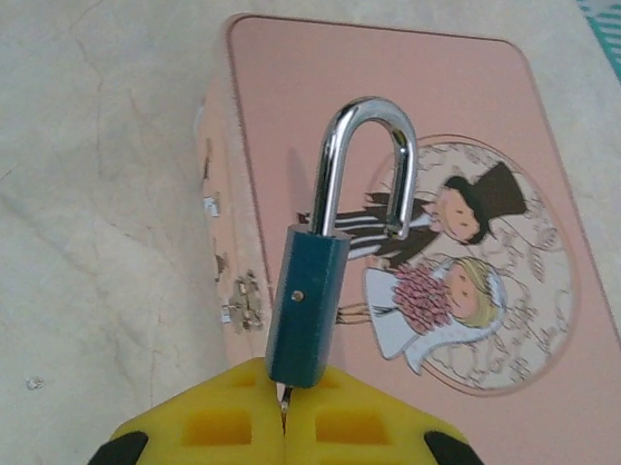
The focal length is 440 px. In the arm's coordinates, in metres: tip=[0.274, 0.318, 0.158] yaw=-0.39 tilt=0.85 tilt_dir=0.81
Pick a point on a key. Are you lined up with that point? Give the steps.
Key: pixel (285, 399)
Where the gripper would land if it went straight down: (177, 373)
Offset right in the image ~ -0.007 m, ignoring height (the point only appears right of the landing spot because of the viewpoint)
Offset up in the image ~ -0.002 m
Image right, in the arm's axes = (cos(yaw), sin(yaw)) = (cos(-0.39), sin(-0.39)) = (0.925, -0.380)
Image up, in the arm's axes = (-sin(yaw), cos(yaw)) = (0.380, 0.925)
Move = offset right * image right + offset up * image up = -0.007 * (0.925, -0.380) + (-0.002) * (0.380, 0.925) = (-0.007, 0.001) m
Target = tip + move = (0.274, 0.318) + (-0.007, 0.001) = (0.267, 0.319) m
Distance to move = sqrt((-0.007)**2 + 0.001**2) = 0.007 m
Lined up (within 0.02 m)? 0.007 < 0.02, so yes
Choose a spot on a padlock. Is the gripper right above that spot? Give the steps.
Padlock: pixel (305, 303)
Where the gripper would land if it went straight down: (177, 373)
Offset right in the image ~ -0.007 m, ignoring height (the point only appears right of the landing spot because of the viewpoint)
Offset up in the image ~ 0.013 m
Image right, in the arm's axes = (cos(yaw), sin(yaw)) = (cos(-0.39), sin(-0.39)) = (0.925, -0.380)
Image up, in the arm's axes = (-sin(yaw), cos(yaw)) = (0.380, 0.925)
Move = offset right * image right + offset up * image up = -0.007 * (0.925, -0.380) + 0.013 * (0.380, 0.925) = (-0.002, 0.015) m
Target = tip + move = (0.274, 0.318) + (-0.002, 0.015) = (0.272, 0.333) m
Distance to move = sqrt((-0.002)**2 + 0.015**2) = 0.015 m
Lined up (within 0.02 m)? 0.015 < 0.02, so yes
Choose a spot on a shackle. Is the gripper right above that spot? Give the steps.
Shackle: pixel (373, 109)
Where the gripper would land if it went straight down: (177, 373)
Offset right in the image ~ 0.002 m
Offset up in the image ~ 0.045 m
Image right, in the arm's axes = (cos(yaw), sin(yaw)) = (cos(-0.39), sin(-0.39)) = (0.925, -0.380)
Image up, in the arm's axes = (-sin(yaw), cos(yaw)) = (0.380, 0.925)
Move = offset right * image right + offset up * image up = 0.002 * (0.925, -0.380) + 0.045 * (0.380, 0.925) = (0.019, 0.041) m
Target = tip + move = (0.274, 0.318) + (0.019, 0.041) = (0.293, 0.359) m
Distance to move = sqrt(0.019**2 + 0.041**2) = 0.045 m
Lined up (within 0.02 m)? 0.045 >= 0.02, so no
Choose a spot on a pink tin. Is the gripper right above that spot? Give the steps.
Pink tin: pixel (294, 75)
Where the gripper would land if it went straight down: (177, 373)
Offset right in the image ~ 0.029 m
Offset up in the image ~ 0.122 m
Image right, in the arm's axes = (cos(yaw), sin(yaw)) = (cos(-0.39), sin(-0.39)) = (0.925, -0.380)
Image up, in the arm's axes = (-sin(yaw), cos(yaw)) = (0.380, 0.925)
Move = offset right * image right + offset up * image up = 0.029 * (0.925, -0.380) + 0.122 * (0.380, 0.925) = (0.073, 0.102) m
Target = tip + move = (0.274, 0.318) + (0.073, 0.102) = (0.347, 0.420) m
Distance to move = sqrt(0.073**2 + 0.102**2) = 0.125 m
Lined up (within 0.02 m)? 0.125 >= 0.02, so no
